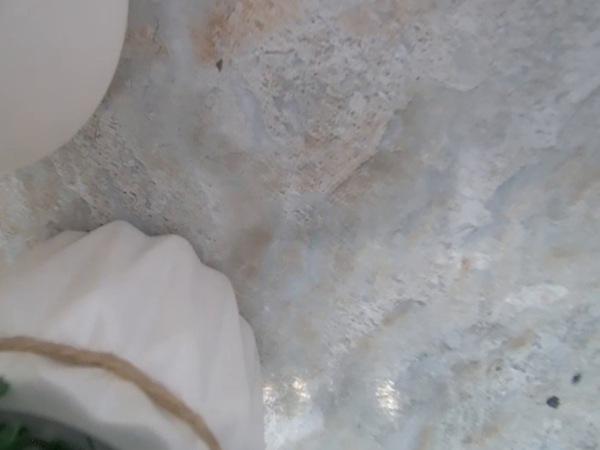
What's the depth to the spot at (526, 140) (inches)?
Roughly 5.2 inches from the viewpoint.
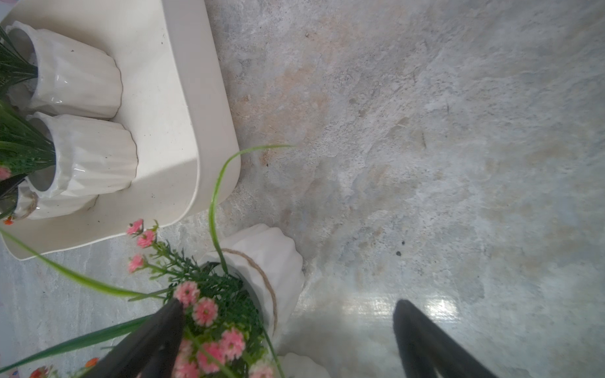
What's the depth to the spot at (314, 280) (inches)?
Roughly 9.2 inches from the viewpoint.
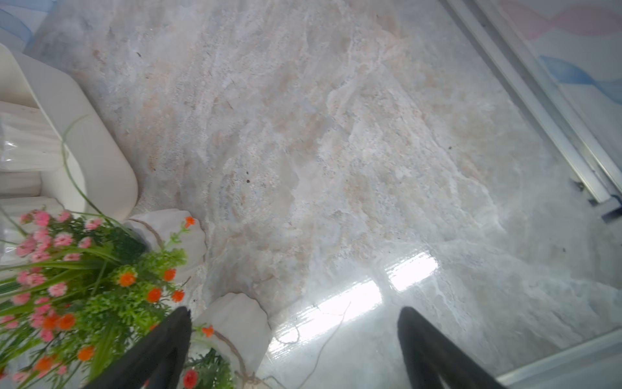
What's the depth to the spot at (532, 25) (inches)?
Roughly 8.8 inches from the viewpoint.
